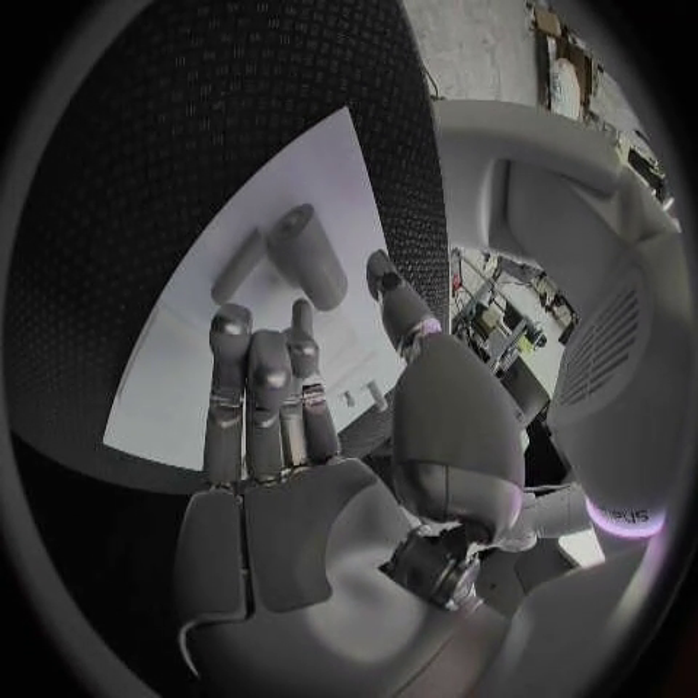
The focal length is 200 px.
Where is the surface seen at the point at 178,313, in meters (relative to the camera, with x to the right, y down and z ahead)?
(-0.129, -0.022, 0.119)

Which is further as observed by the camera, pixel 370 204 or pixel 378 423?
pixel 378 423

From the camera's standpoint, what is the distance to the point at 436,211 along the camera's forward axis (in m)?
0.187

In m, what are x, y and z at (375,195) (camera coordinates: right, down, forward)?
(0.027, -0.104, 0.146)

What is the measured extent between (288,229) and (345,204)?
2.03 inches

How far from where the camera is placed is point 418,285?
254 mm

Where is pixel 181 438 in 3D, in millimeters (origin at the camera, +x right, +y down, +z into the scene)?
(-216, 95, 196)

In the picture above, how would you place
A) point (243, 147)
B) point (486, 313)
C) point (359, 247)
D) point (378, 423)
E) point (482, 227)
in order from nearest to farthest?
1. point (243, 147)
2. point (359, 247)
3. point (482, 227)
4. point (378, 423)
5. point (486, 313)

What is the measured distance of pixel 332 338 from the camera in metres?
0.224

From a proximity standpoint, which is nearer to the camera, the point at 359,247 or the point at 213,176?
the point at 213,176

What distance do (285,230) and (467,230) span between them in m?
0.308

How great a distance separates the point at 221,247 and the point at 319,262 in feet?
0.227

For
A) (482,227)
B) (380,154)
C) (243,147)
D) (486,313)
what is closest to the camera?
(243,147)

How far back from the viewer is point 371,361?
30.4 centimetres

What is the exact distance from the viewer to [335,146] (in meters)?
0.107

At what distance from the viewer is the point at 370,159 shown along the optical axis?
0.409 ft

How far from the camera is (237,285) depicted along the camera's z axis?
4.77 inches

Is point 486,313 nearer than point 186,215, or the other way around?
point 186,215

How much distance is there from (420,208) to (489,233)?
0.201 m

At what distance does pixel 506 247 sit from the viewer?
258 millimetres

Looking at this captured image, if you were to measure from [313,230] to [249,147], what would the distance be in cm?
6.2

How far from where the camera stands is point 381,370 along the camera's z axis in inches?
13.37

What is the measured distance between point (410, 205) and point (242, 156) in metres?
0.151
